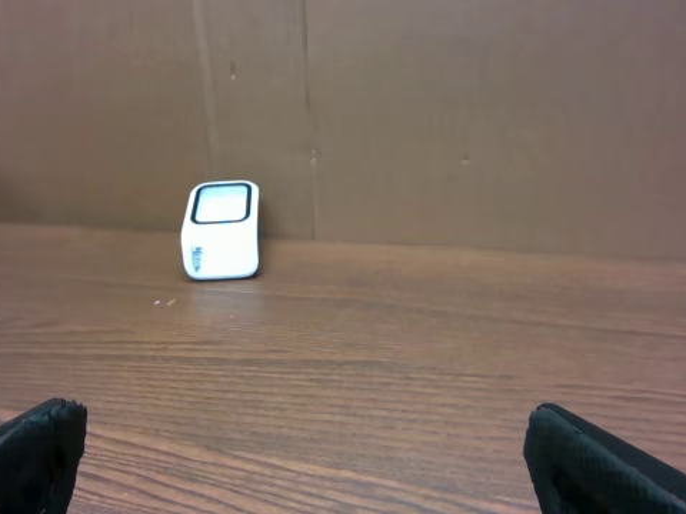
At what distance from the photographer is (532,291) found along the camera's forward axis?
51.7 centimetres

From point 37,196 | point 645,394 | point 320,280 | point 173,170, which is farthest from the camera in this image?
point 37,196

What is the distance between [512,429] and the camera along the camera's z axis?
0.340 m

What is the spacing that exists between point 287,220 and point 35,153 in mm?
429

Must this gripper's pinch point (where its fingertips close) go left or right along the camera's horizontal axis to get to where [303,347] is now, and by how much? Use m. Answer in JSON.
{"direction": "left", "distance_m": 0.029}

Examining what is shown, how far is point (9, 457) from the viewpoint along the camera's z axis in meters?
0.069

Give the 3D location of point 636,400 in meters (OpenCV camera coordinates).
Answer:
(0.221, 0.109, 0.367)

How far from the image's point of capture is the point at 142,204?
2.279 ft

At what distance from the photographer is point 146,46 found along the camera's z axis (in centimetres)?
59.1

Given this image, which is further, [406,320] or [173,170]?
[173,170]

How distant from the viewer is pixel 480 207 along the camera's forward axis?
1.964ft

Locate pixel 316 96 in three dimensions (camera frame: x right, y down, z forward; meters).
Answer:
(-0.034, -0.201, 0.579)

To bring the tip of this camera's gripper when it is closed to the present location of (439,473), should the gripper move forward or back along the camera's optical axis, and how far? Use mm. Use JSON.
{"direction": "forward", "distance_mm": 210}

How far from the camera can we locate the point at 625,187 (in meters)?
0.557

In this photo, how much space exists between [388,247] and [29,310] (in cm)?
43.9

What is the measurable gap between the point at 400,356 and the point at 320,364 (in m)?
0.071

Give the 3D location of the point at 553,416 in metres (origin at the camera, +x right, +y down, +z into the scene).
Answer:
(0.039, 0.030, 0.089)

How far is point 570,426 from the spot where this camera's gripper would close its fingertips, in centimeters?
4.9

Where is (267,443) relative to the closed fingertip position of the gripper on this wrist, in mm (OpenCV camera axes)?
(-46, 98, 231)

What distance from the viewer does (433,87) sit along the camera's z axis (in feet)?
1.803

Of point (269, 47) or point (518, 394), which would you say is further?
point (269, 47)

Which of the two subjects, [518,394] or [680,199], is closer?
[518,394]

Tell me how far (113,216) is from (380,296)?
0.468 m

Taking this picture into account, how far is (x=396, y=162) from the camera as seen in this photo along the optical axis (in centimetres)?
59.4

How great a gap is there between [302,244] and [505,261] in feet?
0.862

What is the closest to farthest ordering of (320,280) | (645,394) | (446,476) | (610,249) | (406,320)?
(446,476)
(645,394)
(406,320)
(320,280)
(610,249)
